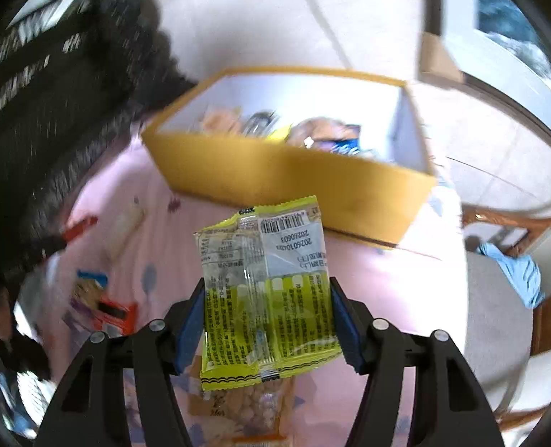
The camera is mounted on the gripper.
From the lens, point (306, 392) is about 164mm away.
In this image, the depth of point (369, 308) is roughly 206mm.
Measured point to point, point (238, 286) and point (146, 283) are 217mm apart.
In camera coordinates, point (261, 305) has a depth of 95mm.
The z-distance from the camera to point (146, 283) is 245mm.
